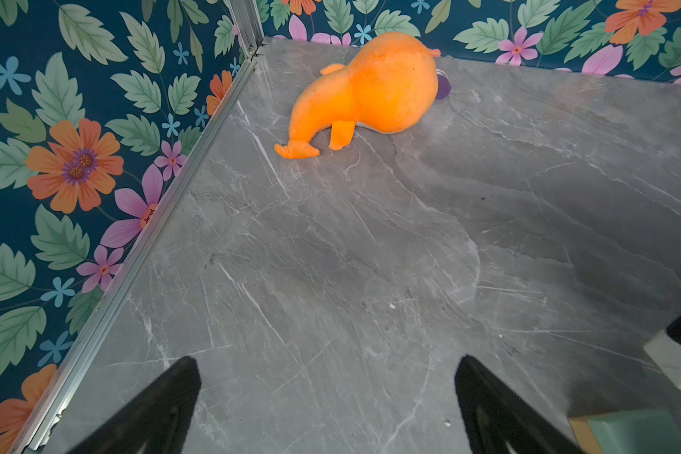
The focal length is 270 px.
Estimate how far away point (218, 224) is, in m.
0.342
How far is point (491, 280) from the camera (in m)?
0.288
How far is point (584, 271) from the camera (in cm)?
28.5
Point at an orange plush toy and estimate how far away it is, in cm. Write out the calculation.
Pixel: (376, 93)
Edges: (276, 151), (433, 58)
Span in the image = √((433 − 276)² + (151 − 58)²) = 182 px
Actual span ≈ 22.6 cm
Depth = focal length × actual span ÷ span in the image = 270 × 22.6 ÷ 182 = 33.5 cm
